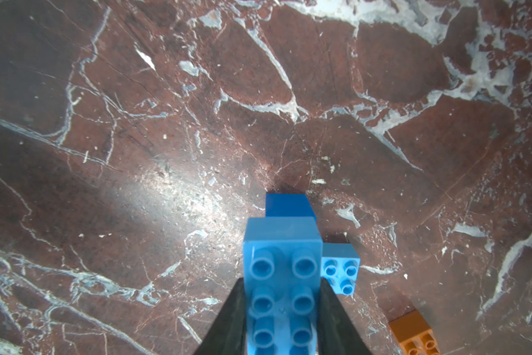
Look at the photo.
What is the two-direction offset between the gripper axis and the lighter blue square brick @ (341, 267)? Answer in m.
0.047 metres right, then 0.045 metres down

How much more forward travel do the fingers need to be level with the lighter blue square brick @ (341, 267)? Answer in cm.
approximately 4.8 centimetres

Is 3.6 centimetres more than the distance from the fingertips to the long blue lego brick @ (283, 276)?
yes

